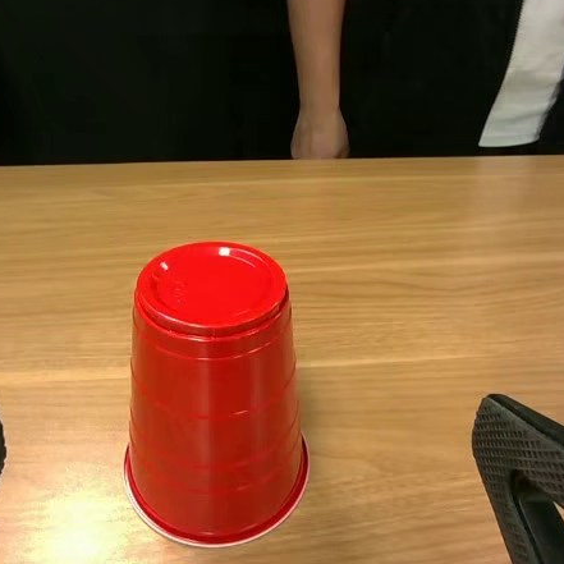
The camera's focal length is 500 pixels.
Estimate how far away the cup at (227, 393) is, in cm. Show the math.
Physical size: about 7.1 cm
Endpoints: (132, 393), (296, 393)
Size in the image = 296 - 132 = 164 px
Depth = focal length * physical size / size in the image = 500 * 7.1 / 164 = 21.6 cm
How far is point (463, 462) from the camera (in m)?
0.26
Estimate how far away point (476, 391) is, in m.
0.30
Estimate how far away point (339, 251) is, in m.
0.44
